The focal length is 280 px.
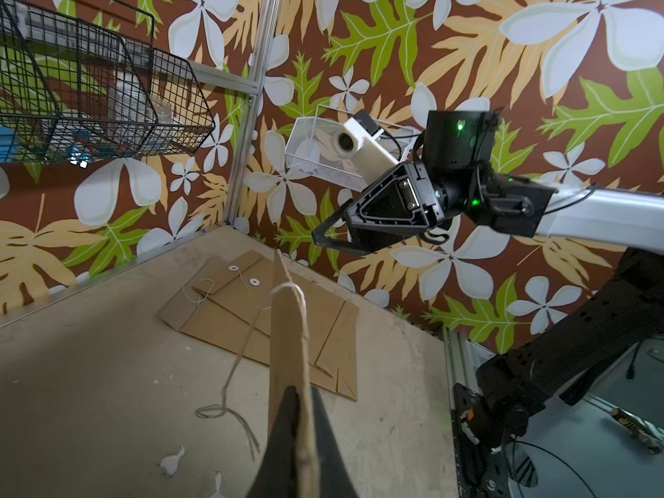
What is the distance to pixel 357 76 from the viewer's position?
0.69 m

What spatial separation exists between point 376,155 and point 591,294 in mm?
684

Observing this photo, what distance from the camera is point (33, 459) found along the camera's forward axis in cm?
27.7

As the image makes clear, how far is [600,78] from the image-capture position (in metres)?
0.57

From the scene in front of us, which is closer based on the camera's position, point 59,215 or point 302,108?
point 59,215

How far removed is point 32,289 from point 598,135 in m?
1.08

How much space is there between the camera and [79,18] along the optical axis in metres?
0.32

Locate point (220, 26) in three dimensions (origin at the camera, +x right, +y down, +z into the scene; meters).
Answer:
(-0.245, -0.456, 0.580)

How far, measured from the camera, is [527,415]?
46.6cm

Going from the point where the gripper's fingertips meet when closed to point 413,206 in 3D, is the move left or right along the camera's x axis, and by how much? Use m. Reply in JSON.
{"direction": "right", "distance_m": 0.085}

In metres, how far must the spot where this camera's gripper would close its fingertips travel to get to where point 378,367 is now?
0.55

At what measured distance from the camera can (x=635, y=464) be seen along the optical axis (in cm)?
66.0

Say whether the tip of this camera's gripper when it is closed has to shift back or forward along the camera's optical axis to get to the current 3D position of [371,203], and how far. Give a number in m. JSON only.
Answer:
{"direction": "forward", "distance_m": 0.181}

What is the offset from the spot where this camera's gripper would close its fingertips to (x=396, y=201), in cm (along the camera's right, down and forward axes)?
(7.0, -9.3, 18.3)

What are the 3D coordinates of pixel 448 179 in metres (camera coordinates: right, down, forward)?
(0.135, -0.076, 0.342)

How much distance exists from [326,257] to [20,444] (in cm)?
70.9

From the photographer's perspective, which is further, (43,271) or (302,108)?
(302,108)

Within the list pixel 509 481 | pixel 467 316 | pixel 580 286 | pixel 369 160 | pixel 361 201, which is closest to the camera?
pixel 361 201

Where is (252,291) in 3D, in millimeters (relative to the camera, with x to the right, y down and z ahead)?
(-187, 93, 635)

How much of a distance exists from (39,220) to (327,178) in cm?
54.4

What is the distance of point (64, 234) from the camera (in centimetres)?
44.3

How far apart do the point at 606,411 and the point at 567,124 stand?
26.50 inches

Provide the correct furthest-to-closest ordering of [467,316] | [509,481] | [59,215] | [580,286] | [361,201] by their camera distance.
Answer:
[467,316]
[580,286]
[509,481]
[59,215]
[361,201]

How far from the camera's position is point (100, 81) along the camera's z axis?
39.5 centimetres

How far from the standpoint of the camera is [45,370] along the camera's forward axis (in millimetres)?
346

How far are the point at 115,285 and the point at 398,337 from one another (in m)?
0.64

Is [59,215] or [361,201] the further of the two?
[59,215]
